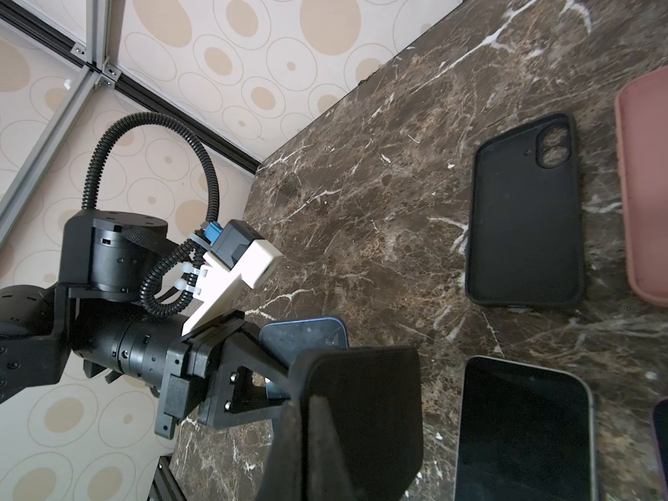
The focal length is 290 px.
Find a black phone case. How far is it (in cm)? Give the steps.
Location: (525, 250)
Edges: (524, 124), (524, 306)
Span in the image = 306 - 124 = 182 px
Actual span ≈ 15.1 cm
Depth = focal length * actual span / span in the image = 290 * 15.1 / 182 = 24.1 cm
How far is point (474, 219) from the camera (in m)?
0.260
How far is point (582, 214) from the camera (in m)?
0.201
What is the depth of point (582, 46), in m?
0.241
